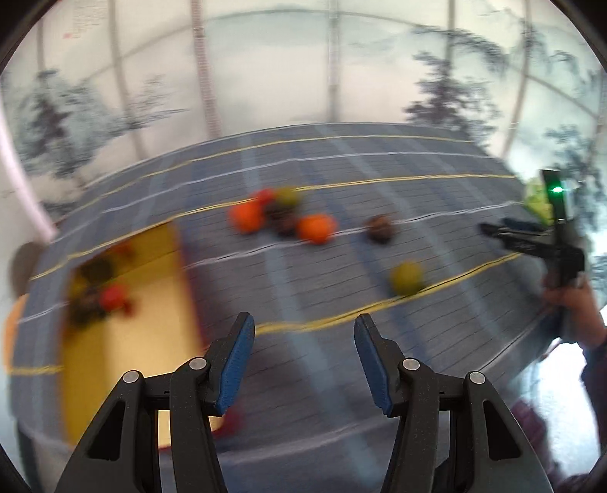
### closer one? the point at x=279, y=289 / the point at x=114, y=216
Options: the point at x=114, y=216 | the point at x=279, y=289
the point at x=279, y=289

### What is the depth value of the point at x=447, y=283?
Options: 116 millimeters | 244 millimeters
244 millimeters

### Roughly how far is the point at x=114, y=216 from the point at x=447, y=283 in the actual scene?
Options: 574 millimeters | 283 millimeters | 1163 millimeters
574 millimeters

### I'd like the distance from the camera to the point at x=214, y=162.
Options: 250 millimeters | 71 millimeters | 133 millimeters | 471 millimeters
471 millimeters

